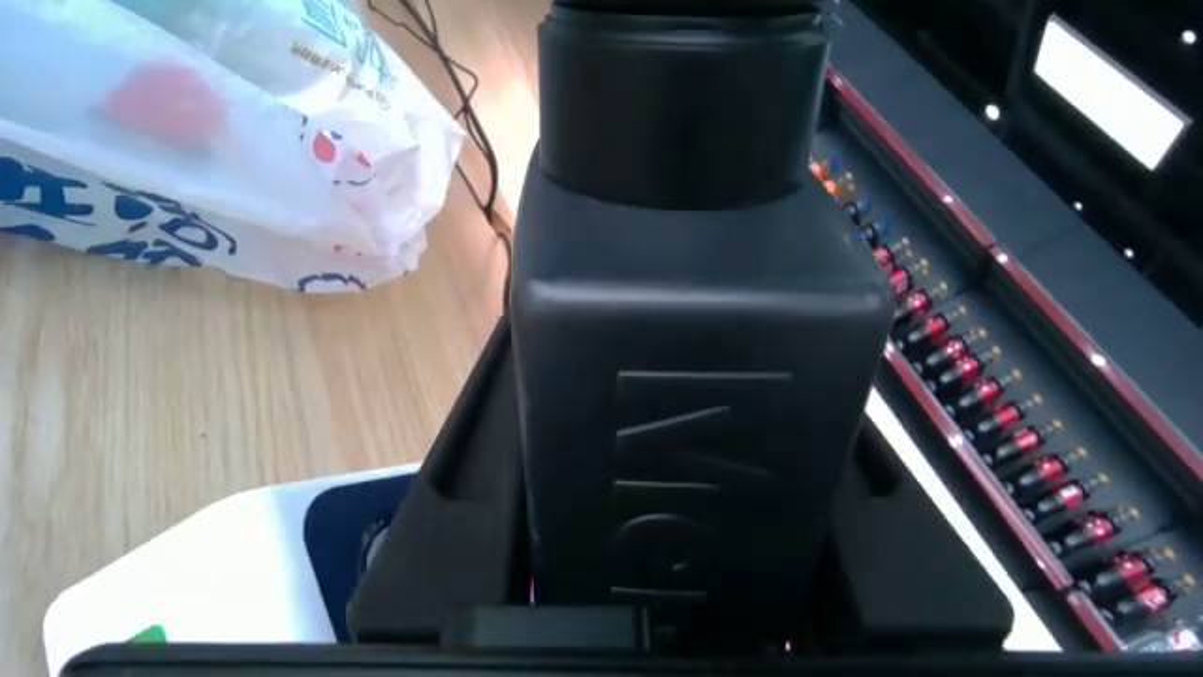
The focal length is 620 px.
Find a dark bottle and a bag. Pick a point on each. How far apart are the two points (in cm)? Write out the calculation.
Dark bottle: at (987, 388), depth ≈ 239.6 cm
Bag: at (260, 170), depth ≈ 17.2 cm
Offset in the image plane ≈ 161.7 cm
Depth offset = 239.6 - 17.2 = 222.4 cm
Total distance = sqrt(offset in the image plane^2 + depth offset^2) = sqrt(161.7^2 + 222.4^2) = 275.0 cm
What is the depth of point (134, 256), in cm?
19.0
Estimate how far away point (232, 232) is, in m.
0.19
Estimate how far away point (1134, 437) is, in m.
2.17
